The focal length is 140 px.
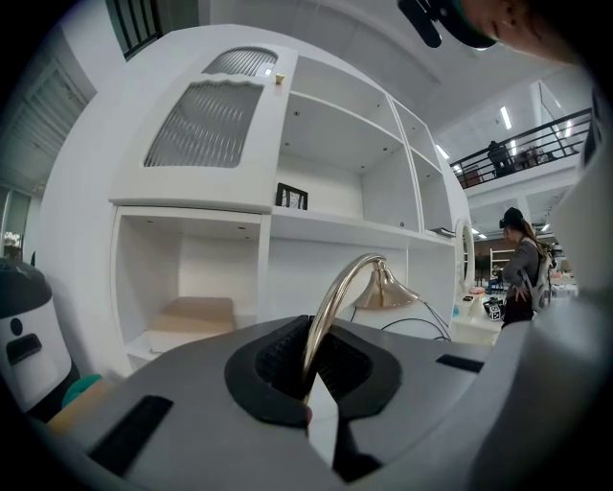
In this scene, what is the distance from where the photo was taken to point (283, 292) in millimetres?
464

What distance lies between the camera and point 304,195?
0.498m

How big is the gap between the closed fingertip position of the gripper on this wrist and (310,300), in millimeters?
407

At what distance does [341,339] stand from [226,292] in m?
0.433

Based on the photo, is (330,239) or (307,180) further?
(307,180)

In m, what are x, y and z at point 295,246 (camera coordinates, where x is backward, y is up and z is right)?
(-0.492, -0.006, -0.042)

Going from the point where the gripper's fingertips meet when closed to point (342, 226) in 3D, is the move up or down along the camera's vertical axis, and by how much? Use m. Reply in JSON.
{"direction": "up", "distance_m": 0.091}

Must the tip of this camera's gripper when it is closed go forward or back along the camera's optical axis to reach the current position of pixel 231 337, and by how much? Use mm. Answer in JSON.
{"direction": "back", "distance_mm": 41}

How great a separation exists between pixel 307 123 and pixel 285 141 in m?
0.106

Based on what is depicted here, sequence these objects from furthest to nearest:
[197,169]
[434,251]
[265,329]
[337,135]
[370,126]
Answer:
[434,251] > [337,135] > [370,126] > [197,169] > [265,329]

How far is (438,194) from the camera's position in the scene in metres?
0.502

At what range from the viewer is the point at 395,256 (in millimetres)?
646

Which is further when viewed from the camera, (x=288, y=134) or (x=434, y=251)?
(x=434, y=251)

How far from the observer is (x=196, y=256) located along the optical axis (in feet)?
1.247

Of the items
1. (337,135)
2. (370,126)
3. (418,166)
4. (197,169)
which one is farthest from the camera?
(418,166)

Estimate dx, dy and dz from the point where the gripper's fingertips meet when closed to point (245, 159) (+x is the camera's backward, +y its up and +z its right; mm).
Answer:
(-91, 190, -107)

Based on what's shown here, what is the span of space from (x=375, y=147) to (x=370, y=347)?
22.57 inches

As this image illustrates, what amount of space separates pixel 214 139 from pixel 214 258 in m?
0.330

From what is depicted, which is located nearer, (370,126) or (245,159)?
(245,159)

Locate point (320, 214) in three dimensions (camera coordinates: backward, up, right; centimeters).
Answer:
(-25.0, 5.4, 2.2)

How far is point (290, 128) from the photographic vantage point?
37.2 cm

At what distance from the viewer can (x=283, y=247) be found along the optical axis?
47.7cm

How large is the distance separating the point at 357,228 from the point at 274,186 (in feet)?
0.615

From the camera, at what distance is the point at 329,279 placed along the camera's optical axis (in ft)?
1.717

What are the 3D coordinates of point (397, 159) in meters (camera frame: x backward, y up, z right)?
(-0.415, 0.299, 0.312)

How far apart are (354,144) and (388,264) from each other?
528 mm

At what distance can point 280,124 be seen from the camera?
22.4cm
